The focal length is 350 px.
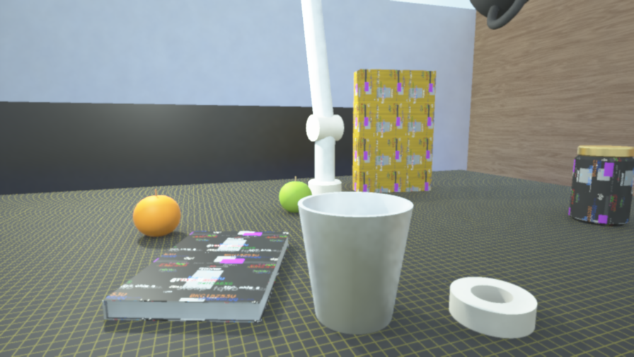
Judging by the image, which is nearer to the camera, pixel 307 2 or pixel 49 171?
pixel 307 2

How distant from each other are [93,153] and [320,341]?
104.6cm

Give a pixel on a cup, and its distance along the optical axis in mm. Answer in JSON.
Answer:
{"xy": [354, 256], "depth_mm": 244}

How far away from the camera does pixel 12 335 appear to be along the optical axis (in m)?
0.26

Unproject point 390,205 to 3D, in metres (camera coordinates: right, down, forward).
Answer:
(0.065, 0.024, 0.304)

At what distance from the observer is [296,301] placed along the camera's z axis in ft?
1.03

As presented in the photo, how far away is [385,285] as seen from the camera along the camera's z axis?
257 millimetres

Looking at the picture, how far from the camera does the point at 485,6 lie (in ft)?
1.33

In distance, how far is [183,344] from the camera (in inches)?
9.88

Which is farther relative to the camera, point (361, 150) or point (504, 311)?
point (361, 150)

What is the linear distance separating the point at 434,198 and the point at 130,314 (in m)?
0.63

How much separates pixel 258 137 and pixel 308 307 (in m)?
0.95

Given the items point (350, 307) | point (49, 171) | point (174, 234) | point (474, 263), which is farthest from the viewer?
point (49, 171)

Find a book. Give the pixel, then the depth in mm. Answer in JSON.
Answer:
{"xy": [204, 280], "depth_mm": 317}

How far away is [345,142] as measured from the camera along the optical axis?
1.31m

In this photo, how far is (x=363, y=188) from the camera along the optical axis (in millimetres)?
817

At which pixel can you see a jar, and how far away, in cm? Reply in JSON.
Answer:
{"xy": [602, 185], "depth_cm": 53.3}

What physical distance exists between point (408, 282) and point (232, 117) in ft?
3.08

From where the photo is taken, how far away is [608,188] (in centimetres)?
53.0

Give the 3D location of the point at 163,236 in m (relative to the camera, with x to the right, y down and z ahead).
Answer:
(-0.222, 0.084, 0.502)
